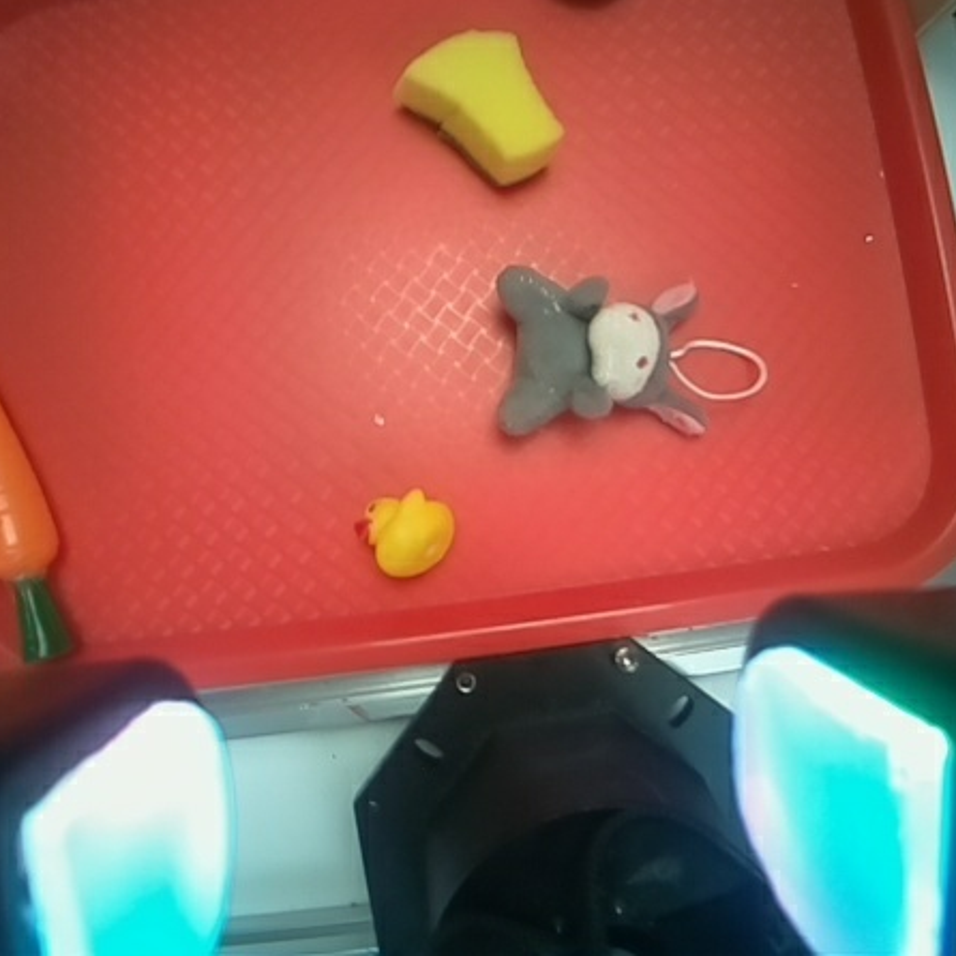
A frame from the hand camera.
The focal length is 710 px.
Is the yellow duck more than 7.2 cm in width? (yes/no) no
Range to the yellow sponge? about 25 cm
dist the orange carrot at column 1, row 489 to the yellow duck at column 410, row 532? about 15 cm
